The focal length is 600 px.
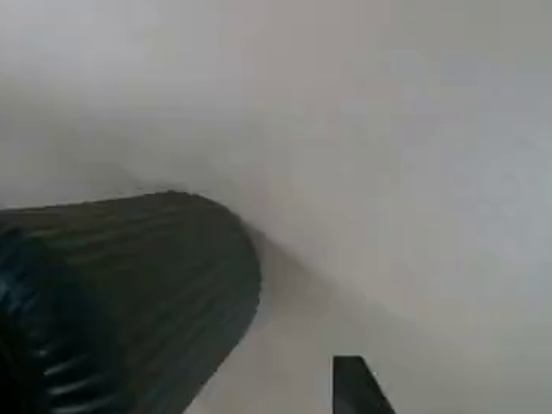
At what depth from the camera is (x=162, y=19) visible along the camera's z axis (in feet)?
1.05

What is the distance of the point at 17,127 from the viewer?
335 mm

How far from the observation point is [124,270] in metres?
0.17

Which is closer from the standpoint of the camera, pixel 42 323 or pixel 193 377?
pixel 42 323

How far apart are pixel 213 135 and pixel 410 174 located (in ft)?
0.34

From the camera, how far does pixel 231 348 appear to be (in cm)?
28.1

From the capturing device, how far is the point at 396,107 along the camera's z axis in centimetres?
30.7

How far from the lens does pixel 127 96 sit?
0.32 m

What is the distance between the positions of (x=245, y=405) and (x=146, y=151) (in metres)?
0.14

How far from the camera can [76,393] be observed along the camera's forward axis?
14.0 cm

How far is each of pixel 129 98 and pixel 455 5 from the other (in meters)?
0.17

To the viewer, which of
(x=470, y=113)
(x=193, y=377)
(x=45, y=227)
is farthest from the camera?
(x=470, y=113)

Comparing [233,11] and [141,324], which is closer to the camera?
[141,324]

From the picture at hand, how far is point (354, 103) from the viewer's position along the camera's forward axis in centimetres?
30.9

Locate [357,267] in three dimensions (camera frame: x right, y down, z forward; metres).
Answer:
(0.040, 0.030, 0.315)

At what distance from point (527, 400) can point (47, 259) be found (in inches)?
9.83

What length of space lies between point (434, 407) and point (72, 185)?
0.727 feet

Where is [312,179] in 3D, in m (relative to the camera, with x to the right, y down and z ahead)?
(0.018, -0.015, 0.315)

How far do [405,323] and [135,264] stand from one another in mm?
171

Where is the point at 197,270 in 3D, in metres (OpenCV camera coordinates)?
(-0.030, 0.024, 0.230)

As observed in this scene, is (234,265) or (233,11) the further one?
(233,11)

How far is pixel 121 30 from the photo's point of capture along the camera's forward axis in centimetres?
32.2

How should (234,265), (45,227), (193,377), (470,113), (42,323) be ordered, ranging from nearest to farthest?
(42,323) < (45,227) < (193,377) < (234,265) < (470,113)
